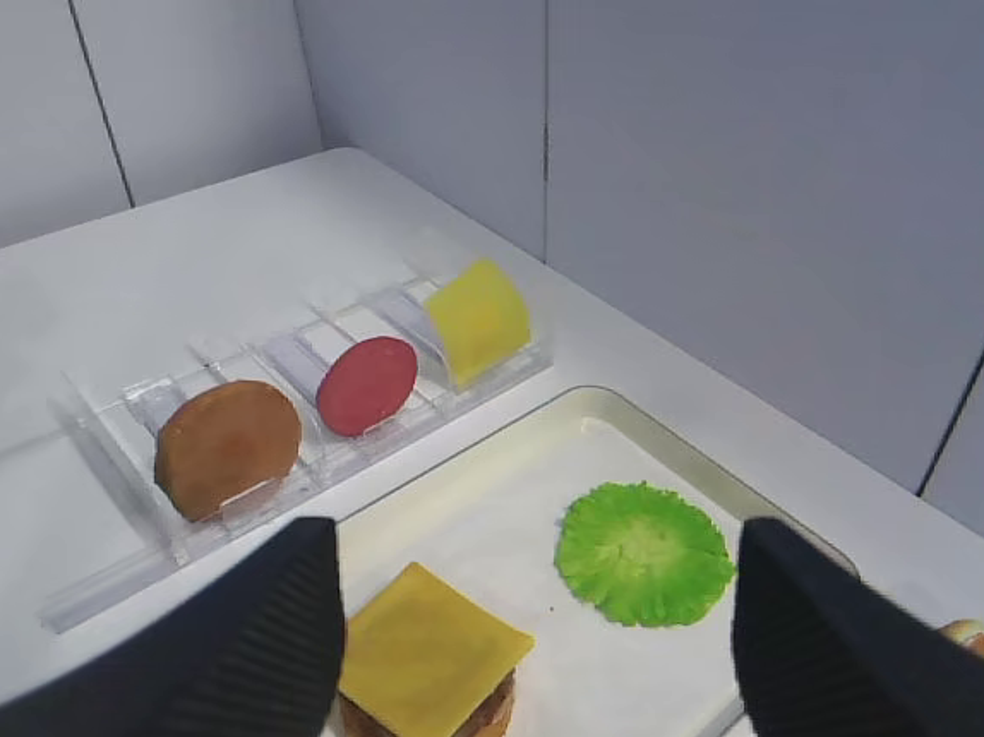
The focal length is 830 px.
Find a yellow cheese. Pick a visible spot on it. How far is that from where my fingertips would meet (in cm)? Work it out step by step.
Where the fingertips would meet: pixel (541, 557), depth ≈ 12.2 cm
Yellow cheese: pixel (427, 655), depth ≈ 44.9 cm
Forward = object depth − fingertip depth = 44.9 − 12.2 = 32.7 cm
Right of the fingertips ≈ -6.2 cm
Down from the fingertips ≈ 11.9 cm
Total distance = √(forward² + right² + down²) = √(32.7² + (-6.2)² + 11.9²) = 35.3 cm
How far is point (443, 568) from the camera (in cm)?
54.4
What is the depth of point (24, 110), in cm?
81.4
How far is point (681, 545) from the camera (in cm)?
56.4
